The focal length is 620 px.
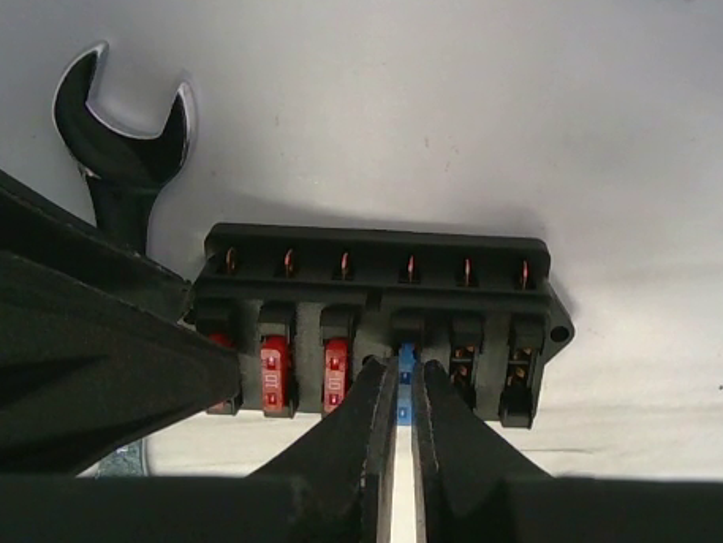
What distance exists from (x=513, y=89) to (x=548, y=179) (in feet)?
0.085

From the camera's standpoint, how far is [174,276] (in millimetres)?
172

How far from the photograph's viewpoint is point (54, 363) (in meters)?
0.118

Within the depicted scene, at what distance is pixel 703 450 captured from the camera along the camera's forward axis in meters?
0.199

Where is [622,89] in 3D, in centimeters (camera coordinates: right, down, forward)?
(6.6, -4.6, 15.4)

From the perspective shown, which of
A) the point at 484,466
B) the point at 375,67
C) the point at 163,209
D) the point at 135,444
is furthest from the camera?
the point at 135,444

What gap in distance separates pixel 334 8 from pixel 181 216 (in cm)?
7.0

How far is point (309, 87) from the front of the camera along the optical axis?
16.1cm

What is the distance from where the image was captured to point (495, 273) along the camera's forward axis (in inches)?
6.54

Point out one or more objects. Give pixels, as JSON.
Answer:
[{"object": "blue fuse", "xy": [405, 364]}]

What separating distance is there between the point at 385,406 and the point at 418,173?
0.077 metres

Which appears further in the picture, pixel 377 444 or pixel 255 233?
pixel 255 233

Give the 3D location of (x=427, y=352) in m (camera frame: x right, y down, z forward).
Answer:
(0.017, 0.021, 0.158)

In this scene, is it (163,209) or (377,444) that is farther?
(163,209)

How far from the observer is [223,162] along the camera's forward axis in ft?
0.561

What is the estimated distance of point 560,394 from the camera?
194mm

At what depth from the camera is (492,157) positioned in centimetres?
16.4

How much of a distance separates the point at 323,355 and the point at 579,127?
0.294ft
